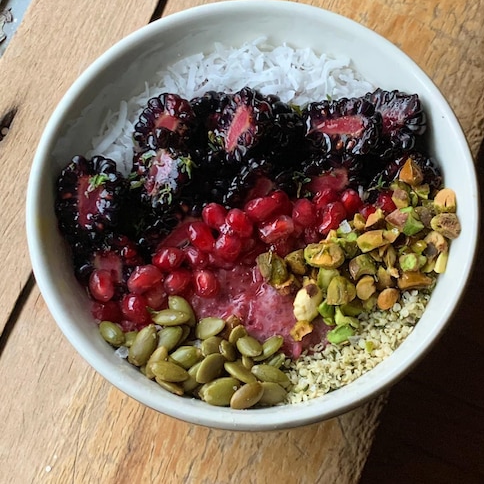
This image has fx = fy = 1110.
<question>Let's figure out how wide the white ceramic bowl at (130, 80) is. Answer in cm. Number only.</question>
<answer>14.4</answer>
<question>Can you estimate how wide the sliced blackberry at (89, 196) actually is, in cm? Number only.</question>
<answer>2.2</answer>
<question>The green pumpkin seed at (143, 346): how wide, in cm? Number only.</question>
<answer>0.7</answer>
